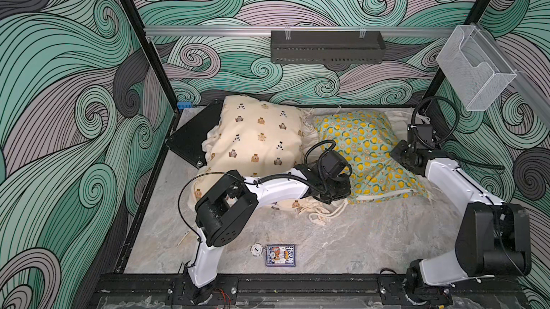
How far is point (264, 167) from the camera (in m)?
0.933
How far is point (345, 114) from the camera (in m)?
1.072
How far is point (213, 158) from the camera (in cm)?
90.1
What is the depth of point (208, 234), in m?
0.497
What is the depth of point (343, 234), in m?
0.859
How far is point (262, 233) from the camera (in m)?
0.860
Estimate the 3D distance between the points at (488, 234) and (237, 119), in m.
0.773
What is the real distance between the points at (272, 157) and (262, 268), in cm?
35.2
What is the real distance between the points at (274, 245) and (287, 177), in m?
0.329
